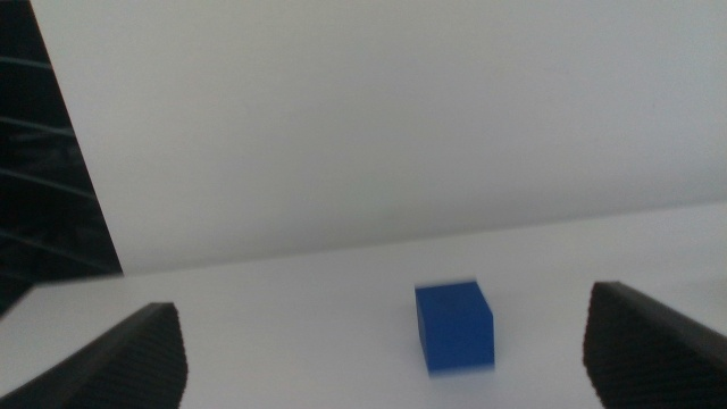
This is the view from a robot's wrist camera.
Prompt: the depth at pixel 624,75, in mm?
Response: 587 mm

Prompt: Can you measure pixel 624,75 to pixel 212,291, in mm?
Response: 516 mm

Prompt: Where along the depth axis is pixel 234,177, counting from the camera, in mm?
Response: 604 mm

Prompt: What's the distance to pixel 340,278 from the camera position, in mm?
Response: 544 mm

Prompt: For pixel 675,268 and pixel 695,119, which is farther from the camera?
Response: pixel 695,119

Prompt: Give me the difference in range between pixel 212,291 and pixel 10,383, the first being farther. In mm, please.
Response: 99 mm

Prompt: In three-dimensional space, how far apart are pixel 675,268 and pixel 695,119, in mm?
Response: 226 mm

